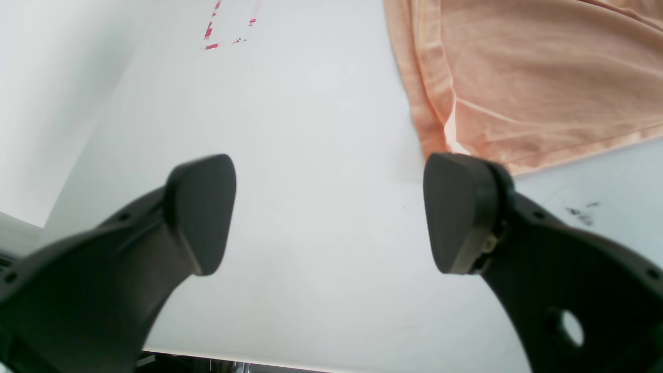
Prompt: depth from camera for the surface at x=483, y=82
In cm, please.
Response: Looks like 23.6 cm.

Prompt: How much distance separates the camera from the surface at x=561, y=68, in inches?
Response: Looks like 8.6 in.

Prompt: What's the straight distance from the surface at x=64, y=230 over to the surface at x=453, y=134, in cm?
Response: Approximately 43.4 cm.

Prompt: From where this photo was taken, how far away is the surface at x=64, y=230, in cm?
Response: Looks like 32.5 cm.

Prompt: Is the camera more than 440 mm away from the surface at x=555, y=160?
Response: no

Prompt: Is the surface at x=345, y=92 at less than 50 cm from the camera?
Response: yes

